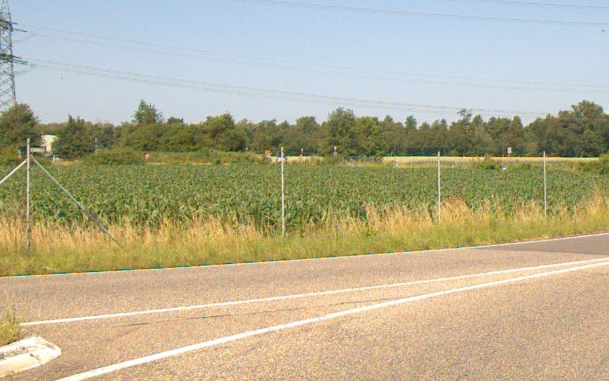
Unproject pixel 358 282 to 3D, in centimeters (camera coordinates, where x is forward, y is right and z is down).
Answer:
(1466, 75, 119)

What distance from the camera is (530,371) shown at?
8289 mm

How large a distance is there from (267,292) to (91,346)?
4.15 metres

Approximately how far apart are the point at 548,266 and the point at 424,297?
483cm

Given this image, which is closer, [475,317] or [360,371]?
[360,371]

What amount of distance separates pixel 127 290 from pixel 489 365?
256 inches

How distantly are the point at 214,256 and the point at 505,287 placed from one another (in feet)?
18.4

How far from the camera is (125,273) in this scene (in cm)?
1620

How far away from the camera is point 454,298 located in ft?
41.7

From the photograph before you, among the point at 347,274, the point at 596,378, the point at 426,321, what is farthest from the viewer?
the point at 347,274

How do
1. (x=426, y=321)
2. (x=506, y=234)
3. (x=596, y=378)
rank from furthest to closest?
(x=506, y=234) → (x=426, y=321) → (x=596, y=378)

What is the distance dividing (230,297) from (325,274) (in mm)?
3096

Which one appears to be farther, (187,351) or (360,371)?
(187,351)

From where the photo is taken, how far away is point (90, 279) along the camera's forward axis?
15.3 meters

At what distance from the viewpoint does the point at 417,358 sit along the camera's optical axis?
872 cm

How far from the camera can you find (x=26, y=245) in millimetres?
17470

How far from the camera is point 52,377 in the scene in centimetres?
781

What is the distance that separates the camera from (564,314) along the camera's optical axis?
37.9 feet

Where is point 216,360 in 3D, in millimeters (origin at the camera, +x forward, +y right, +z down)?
(8738, -704, 1301)

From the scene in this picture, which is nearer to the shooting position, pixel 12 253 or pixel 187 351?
pixel 187 351

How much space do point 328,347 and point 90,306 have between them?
3.97 m

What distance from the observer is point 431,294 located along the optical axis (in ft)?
42.8

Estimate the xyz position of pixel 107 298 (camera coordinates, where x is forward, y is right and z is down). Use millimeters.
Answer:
(12920, -2308, 1205)
